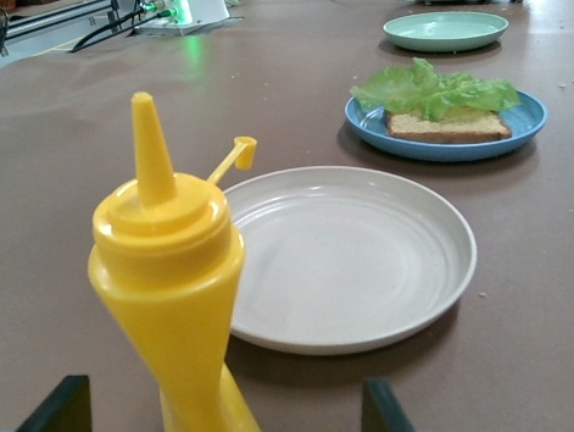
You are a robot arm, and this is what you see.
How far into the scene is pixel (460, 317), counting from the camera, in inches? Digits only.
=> 11.3
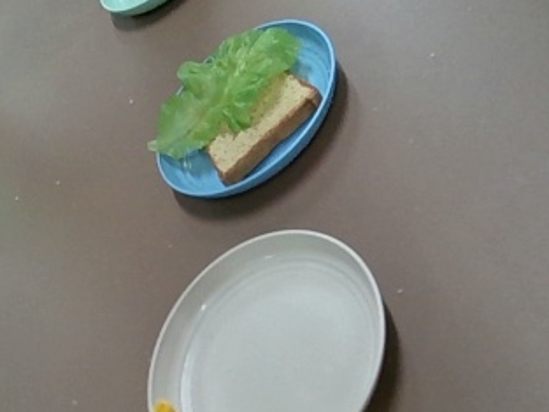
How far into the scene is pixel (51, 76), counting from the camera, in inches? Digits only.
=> 38.2
